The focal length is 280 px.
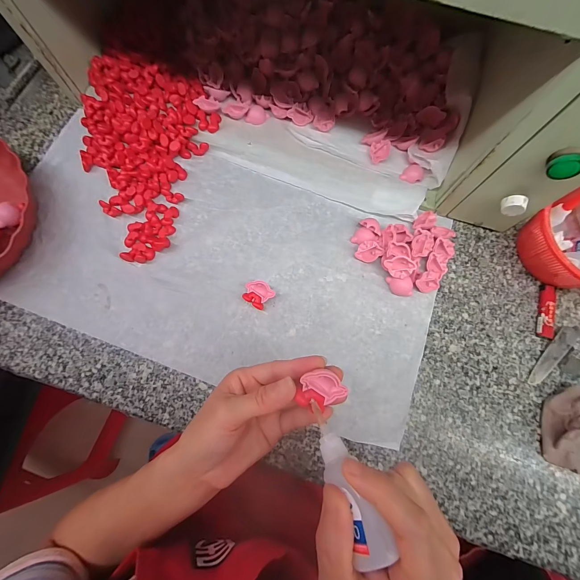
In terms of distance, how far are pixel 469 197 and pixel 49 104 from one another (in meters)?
0.642

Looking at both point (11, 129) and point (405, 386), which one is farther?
point (11, 129)

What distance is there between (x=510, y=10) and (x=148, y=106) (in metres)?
0.425

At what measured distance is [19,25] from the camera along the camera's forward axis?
1.075 ft

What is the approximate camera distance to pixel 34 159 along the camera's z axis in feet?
1.357

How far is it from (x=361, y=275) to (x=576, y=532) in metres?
0.383

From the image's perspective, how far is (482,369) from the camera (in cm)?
36.3

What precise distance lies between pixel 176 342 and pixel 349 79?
1.474 ft

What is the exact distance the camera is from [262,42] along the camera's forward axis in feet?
1.331

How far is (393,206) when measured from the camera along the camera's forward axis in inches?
15.74

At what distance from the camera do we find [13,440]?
1.693ft

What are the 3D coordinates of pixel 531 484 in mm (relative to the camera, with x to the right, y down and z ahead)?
(286, 230, 331)

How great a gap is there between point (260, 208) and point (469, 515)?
0.459m

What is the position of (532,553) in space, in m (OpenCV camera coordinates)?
(0.272, 0.296, 0.314)

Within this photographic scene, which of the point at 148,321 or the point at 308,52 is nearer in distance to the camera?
the point at 148,321

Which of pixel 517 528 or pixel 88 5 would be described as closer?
pixel 517 528

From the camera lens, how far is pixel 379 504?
14.6 cm

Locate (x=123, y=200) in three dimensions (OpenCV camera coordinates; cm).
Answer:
(-23.2, -12.6, 39.1)

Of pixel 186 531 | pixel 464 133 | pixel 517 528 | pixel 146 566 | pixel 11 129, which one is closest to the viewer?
pixel 146 566

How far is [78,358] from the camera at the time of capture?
0.344 metres

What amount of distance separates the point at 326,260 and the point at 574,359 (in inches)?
13.88

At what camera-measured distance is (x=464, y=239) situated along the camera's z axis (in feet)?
1.346

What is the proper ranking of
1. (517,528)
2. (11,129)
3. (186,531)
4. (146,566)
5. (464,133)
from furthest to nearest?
1. (11,129)
2. (464,133)
3. (517,528)
4. (186,531)
5. (146,566)
